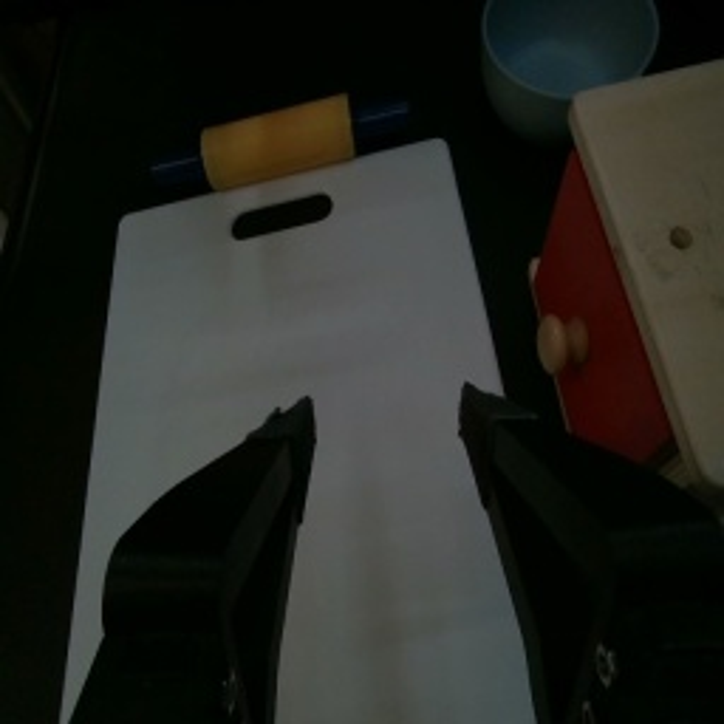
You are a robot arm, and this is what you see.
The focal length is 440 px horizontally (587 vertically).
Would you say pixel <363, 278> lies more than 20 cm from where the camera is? Yep
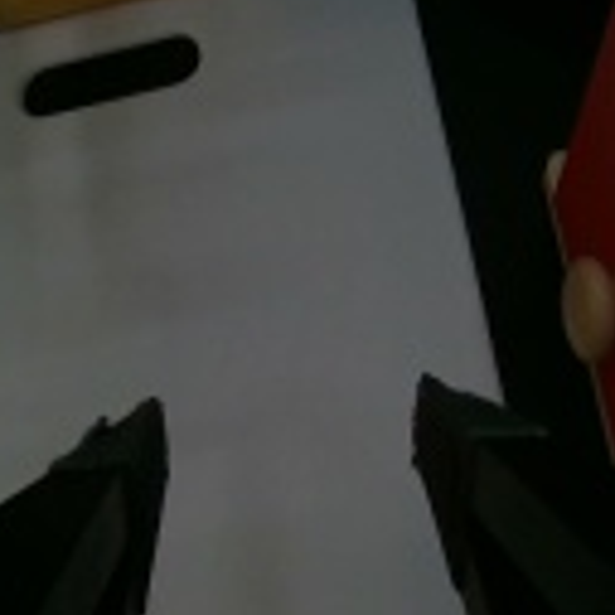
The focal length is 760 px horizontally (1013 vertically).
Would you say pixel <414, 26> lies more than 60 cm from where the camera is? Nope
